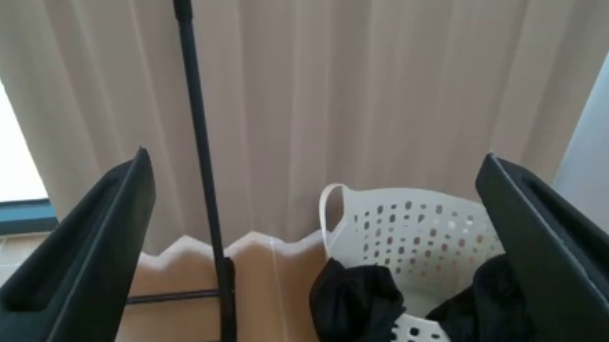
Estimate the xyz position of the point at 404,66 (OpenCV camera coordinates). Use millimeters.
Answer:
(245, -255, 1117)

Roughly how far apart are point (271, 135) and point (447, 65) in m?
0.470

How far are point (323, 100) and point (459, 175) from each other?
0.460 meters

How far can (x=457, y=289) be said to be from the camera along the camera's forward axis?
1.059m

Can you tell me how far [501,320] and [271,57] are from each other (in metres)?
0.732

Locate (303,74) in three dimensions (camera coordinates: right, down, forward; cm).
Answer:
(-0.4, -23.3, 109.6)

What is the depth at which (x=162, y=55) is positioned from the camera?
102.6 cm

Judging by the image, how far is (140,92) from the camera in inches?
41.28

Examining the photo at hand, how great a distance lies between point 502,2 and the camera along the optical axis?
1.091 metres

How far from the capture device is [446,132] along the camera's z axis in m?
1.214

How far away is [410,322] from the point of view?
0.742 metres

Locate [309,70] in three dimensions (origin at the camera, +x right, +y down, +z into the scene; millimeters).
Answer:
(12, -242, 1095)

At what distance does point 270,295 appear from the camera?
1155 mm

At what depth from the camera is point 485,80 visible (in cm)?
117.1

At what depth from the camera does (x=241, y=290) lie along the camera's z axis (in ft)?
3.842

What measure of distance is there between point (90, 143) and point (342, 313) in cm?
71.8

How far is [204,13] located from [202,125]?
31.7 centimetres

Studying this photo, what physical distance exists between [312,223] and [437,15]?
0.616m
